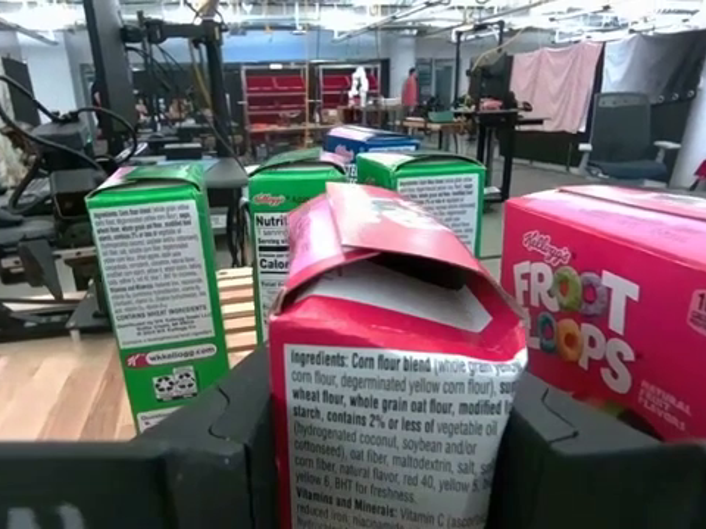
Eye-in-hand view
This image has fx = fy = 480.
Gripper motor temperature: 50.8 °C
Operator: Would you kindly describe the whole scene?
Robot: Several cereal boxes stand in a large indoor workspace, with one held between dark gripper jaws in the foreground. Behind them are equipment stands, cables, tables, an office chair and hanging cloths. Part of a light wooden surface is visible on the left.
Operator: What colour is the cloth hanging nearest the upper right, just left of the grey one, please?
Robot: The cloth is pink.
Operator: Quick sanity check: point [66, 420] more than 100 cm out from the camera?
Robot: no
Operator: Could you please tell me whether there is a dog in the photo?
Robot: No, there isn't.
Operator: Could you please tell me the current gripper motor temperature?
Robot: The gripper motor temperature is 50.8 °C.
